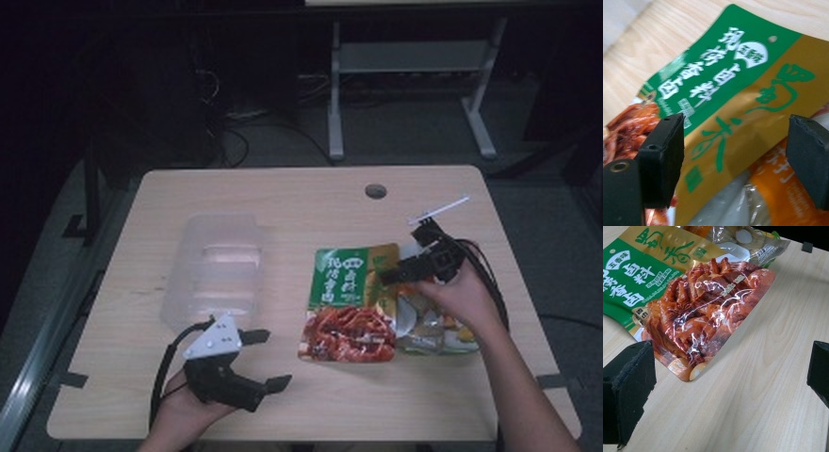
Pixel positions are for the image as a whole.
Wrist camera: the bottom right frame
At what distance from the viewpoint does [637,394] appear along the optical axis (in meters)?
0.078

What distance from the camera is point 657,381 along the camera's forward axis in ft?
0.610

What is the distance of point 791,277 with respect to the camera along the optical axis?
34.0 cm

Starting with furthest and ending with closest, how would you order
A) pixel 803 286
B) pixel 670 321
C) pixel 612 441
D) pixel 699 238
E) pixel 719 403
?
pixel 803 286, pixel 699 238, pixel 670 321, pixel 719 403, pixel 612 441

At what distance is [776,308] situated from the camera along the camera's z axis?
0.278 metres

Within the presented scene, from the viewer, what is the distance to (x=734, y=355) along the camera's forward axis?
216 millimetres

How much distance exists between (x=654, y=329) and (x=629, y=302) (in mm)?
49

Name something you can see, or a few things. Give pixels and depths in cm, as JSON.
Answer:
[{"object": "food packet", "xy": [693, 306], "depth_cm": 22.1}]

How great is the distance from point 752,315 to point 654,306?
121mm

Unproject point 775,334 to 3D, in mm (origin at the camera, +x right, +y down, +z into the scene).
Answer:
(71, -5, 245)

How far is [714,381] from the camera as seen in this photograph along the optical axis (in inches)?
7.61

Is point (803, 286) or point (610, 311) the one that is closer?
point (610, 311)

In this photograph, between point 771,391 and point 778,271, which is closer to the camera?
point 771,391

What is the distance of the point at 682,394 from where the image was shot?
0.180 metres

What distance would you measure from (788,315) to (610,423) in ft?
0.822

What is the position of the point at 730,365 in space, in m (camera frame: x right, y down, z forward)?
(0.015, 0.027, 0.207)

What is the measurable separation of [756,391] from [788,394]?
0.030 m

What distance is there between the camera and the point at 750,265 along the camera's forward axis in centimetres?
25.3
